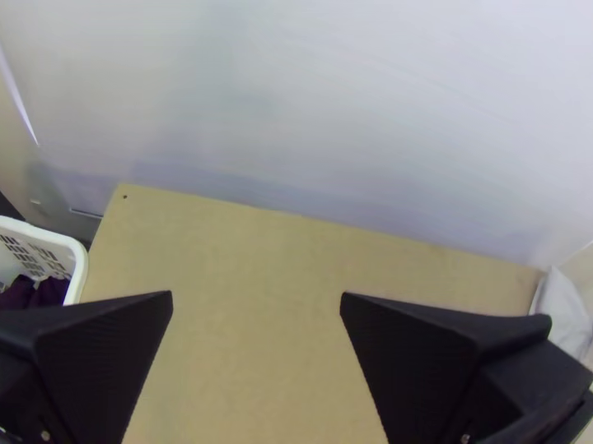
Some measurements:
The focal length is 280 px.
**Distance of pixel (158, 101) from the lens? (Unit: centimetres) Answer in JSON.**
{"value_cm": 42.5}

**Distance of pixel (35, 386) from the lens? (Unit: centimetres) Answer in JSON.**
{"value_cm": 2.8}

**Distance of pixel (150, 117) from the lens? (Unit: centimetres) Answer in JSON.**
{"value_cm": 45.4}

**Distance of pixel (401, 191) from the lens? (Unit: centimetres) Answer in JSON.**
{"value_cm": 56.1}

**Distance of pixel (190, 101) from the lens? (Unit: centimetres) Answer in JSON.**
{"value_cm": 42.7}

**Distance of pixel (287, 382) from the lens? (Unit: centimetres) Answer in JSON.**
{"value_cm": 33.1}

